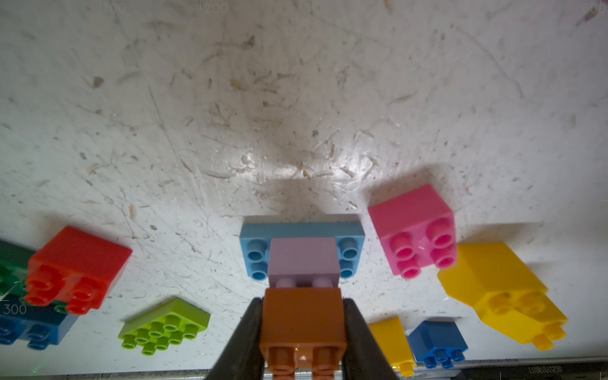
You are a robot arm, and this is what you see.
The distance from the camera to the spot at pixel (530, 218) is 4.5 inches.
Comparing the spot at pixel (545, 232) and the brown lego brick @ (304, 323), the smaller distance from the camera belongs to the brown lego brick @ (304, 323).
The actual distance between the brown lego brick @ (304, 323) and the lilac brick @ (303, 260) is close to 1.0 inches.
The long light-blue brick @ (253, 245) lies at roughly 4.1 inches from the camera.
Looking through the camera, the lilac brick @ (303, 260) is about 3.7 inches away.
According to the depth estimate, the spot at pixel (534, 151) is 3.6 inches from the camera.
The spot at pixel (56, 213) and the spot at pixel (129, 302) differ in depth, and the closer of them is the spot at pixel (56, 213).
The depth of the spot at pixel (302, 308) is 3.0 inches.
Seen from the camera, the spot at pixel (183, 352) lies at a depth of 8.0 inches.
